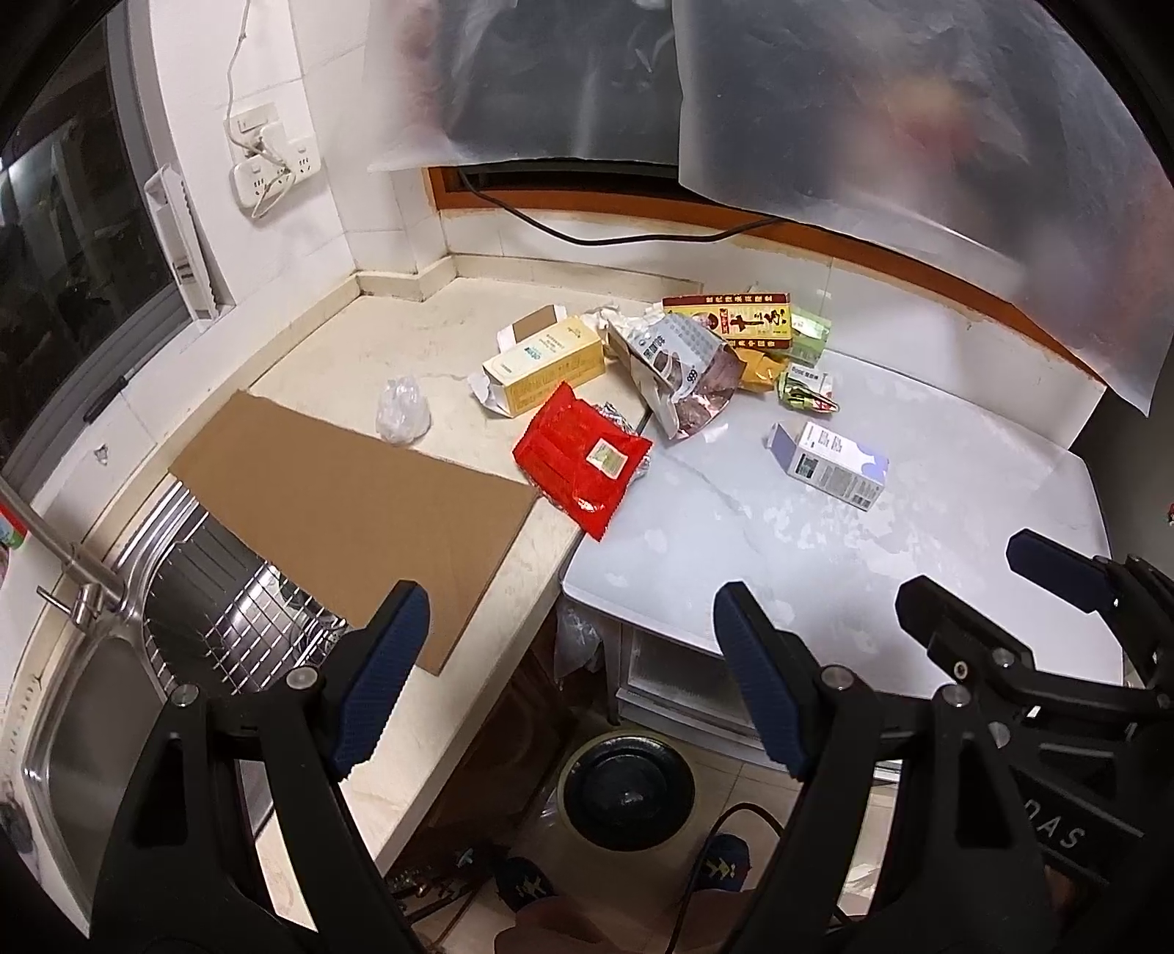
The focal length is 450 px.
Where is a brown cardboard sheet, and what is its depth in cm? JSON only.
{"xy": [353, 507], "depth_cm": 39.4}
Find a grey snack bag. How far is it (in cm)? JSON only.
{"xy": [679, 368], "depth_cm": 43.6}
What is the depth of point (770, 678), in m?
0.07
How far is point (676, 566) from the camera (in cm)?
34.3
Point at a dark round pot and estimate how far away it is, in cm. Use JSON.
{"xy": [624, 789], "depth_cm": 74.4}
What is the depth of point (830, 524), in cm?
35.4
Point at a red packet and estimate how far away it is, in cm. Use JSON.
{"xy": [584, 457], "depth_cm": 36.1}
